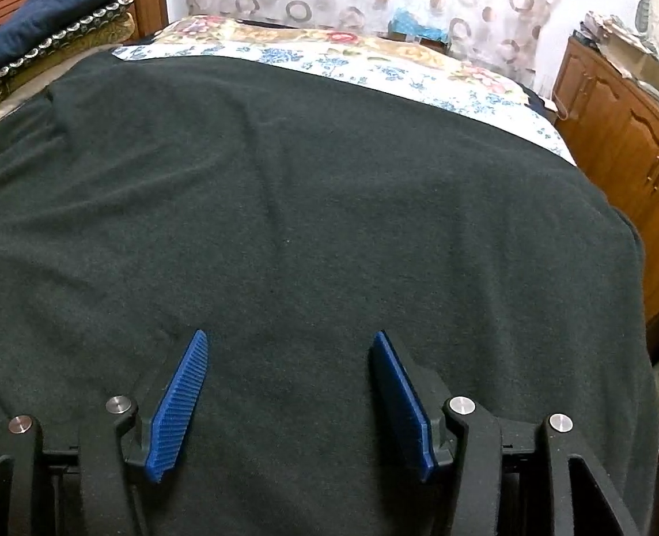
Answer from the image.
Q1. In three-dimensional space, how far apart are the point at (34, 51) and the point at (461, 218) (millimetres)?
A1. Estimated: 372mm.

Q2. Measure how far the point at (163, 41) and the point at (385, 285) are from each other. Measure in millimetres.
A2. Best guess: 1240mm.

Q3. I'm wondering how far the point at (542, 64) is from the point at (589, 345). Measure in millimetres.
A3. It comes to 2041mm.

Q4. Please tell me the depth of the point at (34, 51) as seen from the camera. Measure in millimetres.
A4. Estimated at 197mm.

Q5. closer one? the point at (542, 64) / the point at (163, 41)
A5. Closer: the point at (163, 41)

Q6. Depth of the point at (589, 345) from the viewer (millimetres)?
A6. Close to 109mm.

